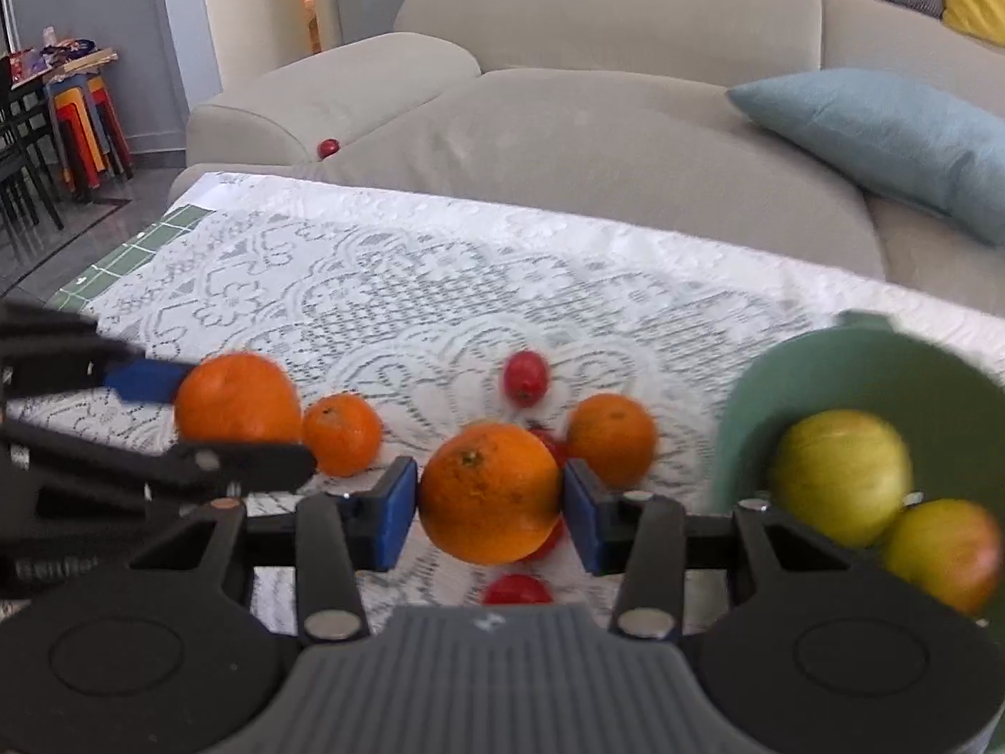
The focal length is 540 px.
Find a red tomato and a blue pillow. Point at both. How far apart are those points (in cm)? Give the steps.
Red tomato: at (527, 373), depth ≈ 28.8 cm
Blue pillow: at (908, 141), depth ≈ 43.4 cm
Difference across the image ≈ 51.4 cm
Depth difference = 43.4 - 28.8 = 14.6 cm
Total distance = √(difference across the image² + depth difference²) = √(51.4² + 14.6²) = 53.4 cm
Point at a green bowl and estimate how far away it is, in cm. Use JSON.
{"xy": [927, 409], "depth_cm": 19.7}
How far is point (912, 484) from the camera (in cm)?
20.9
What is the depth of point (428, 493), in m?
0.138
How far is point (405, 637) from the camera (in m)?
0.051
